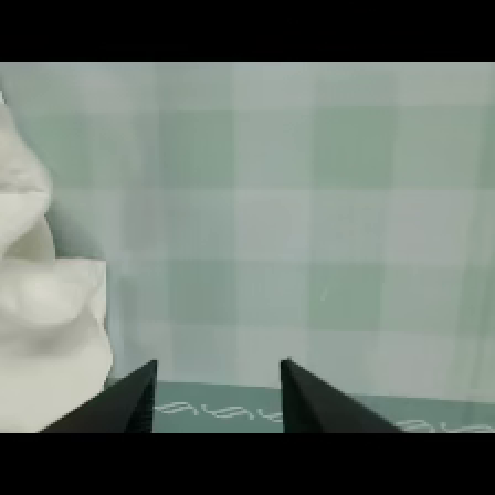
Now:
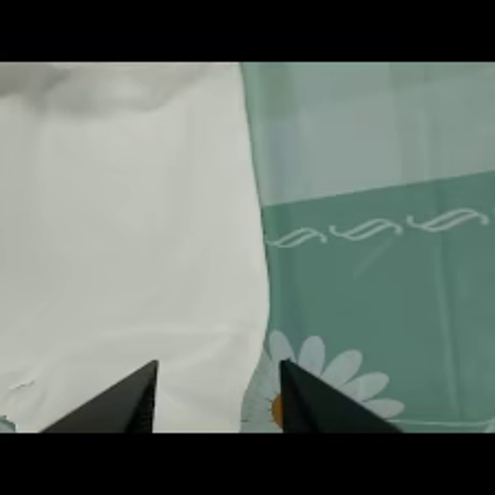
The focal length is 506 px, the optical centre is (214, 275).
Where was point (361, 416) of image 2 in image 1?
on the gripper
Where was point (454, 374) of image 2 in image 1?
out of view
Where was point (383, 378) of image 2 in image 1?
out of view
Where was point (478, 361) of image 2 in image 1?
out of view
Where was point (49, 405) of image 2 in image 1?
out of view
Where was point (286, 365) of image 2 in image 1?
on the gripper
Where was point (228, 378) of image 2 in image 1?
out of view
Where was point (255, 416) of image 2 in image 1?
out of view
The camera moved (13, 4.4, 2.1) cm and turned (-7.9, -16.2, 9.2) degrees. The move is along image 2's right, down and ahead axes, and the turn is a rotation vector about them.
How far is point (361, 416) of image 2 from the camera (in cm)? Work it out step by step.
Same point in image 1: it moves with the camera, so can't triangulate
Depth ≈ 14.2 cm
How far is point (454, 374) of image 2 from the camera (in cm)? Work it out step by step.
Same point in image 1: out of view, so can't triangulate
Depth ≈ 28.8 cm
